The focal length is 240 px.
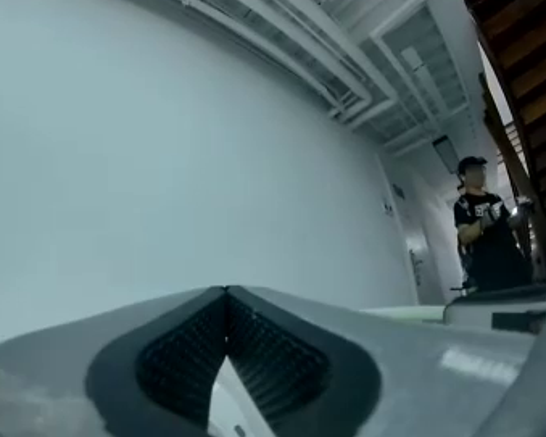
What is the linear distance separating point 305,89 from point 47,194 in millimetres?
1875

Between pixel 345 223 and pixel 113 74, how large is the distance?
138.2 cm

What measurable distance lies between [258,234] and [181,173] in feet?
1.20

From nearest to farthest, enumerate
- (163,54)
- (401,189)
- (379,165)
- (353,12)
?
(163,54)
(353,12)
(379,165)
(401,189)

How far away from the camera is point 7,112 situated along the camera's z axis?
0.36 m

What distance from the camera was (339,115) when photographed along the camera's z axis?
78.38 inches

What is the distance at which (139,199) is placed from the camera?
0.62m

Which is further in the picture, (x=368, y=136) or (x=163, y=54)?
(x=368, y=136)

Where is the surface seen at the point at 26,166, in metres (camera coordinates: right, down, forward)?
(-0.603, -0.096, 0.399)

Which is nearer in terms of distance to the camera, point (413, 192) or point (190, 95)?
point (190, 95)

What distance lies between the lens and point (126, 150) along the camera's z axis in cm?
62.1

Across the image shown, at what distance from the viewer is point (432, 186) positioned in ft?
13.80

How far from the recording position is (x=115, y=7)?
0.69 metres

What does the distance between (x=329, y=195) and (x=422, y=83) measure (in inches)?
57.20

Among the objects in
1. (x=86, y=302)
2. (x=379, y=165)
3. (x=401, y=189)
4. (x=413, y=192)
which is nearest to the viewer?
(x=86, y=302)

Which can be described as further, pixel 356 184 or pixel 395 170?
pixel 395 170

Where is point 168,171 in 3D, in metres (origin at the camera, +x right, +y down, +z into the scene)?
(-0.333, -0.143, 0.715)

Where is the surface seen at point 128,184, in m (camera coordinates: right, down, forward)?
(-0.408, -0.083, 0.603)

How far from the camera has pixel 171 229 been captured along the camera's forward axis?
2.203 ft

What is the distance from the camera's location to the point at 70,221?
46.7cm

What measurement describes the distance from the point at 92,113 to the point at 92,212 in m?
0.33

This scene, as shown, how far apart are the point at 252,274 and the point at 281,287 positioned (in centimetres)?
14.2

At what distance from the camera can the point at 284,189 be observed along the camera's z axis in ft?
3.69
